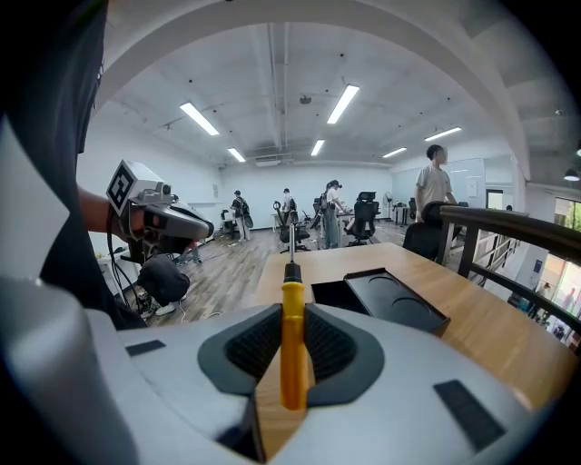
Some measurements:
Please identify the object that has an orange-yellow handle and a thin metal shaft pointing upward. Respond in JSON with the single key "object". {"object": "screwdriver"}
How far is the screwdriver at [293, 350] from me, looking through this camera? Measure in feet. Format: JSON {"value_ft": 0.3}
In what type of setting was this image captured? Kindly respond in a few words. A large, white-walled indoor workspace
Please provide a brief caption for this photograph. Gripper's view of a busy indoor workspace
From the surface at [387, 162], how far is the screwdriver at [293, 350]? Measure in feet. Format: JSON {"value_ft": 24.6}
